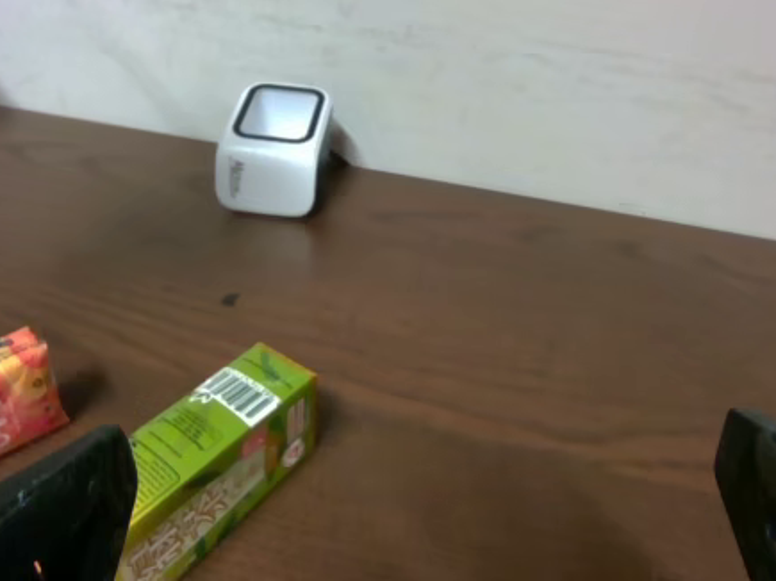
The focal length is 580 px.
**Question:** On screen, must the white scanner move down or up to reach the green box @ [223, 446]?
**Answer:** down

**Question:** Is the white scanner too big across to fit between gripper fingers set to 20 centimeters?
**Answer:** no

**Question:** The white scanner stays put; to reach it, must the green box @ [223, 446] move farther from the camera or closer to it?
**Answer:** farther

